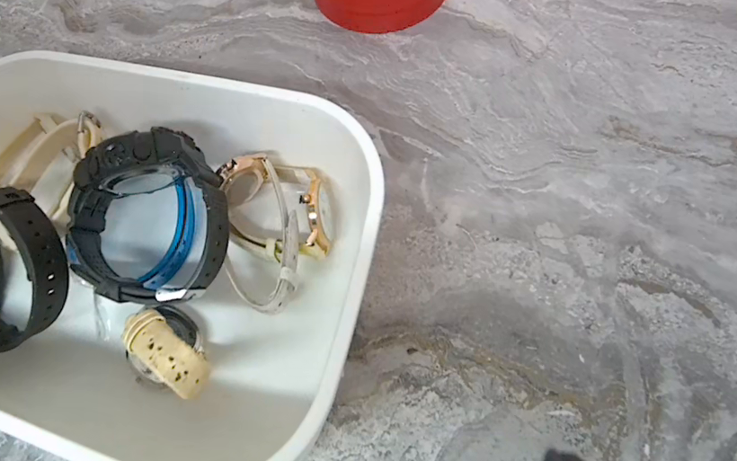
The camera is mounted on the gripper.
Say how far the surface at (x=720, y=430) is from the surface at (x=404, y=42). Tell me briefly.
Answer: approx 239 mm
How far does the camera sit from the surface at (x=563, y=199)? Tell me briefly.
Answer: 323 mm or so.
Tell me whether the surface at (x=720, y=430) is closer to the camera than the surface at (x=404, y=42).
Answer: Yes.
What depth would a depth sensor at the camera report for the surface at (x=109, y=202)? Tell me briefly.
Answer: Estimated at 293 mm.
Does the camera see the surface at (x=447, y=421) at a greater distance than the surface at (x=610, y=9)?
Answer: No.
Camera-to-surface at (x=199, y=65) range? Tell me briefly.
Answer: Somewhere near 384 mm.
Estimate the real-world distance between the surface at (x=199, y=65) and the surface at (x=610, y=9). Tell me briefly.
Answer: Straight line: 260 mm.
